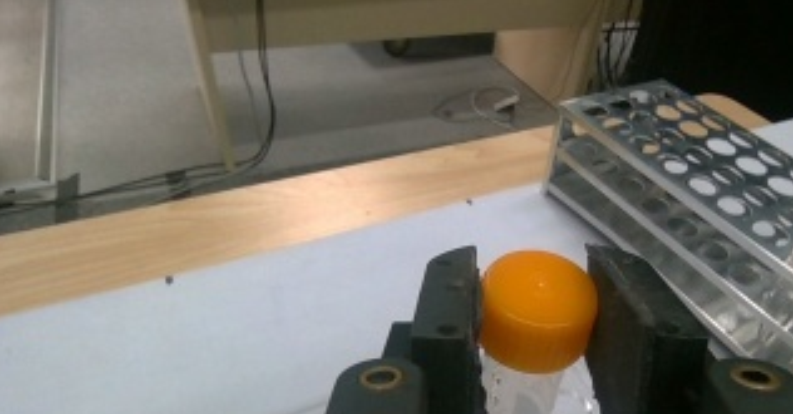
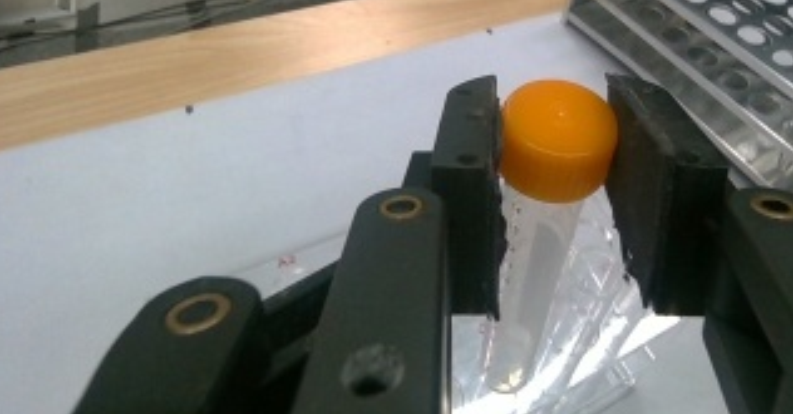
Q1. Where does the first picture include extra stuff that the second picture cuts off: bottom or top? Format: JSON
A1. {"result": "top"}

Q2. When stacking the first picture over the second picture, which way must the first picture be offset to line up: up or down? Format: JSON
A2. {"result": "up"}

